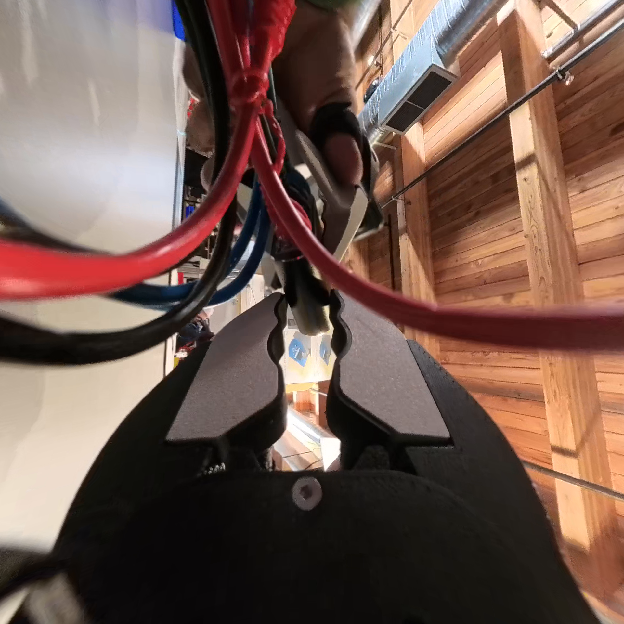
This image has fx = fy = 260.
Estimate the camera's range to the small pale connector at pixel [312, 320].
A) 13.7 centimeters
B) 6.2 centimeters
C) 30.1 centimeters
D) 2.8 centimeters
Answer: A)
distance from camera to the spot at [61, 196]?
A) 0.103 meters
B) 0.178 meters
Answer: A)
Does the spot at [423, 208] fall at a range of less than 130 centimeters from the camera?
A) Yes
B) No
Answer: B)
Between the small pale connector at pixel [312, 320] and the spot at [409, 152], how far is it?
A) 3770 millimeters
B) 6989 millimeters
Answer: A)
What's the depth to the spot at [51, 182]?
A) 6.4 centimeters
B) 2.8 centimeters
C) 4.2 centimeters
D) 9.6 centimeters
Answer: D)
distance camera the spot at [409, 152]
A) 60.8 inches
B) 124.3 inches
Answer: B)
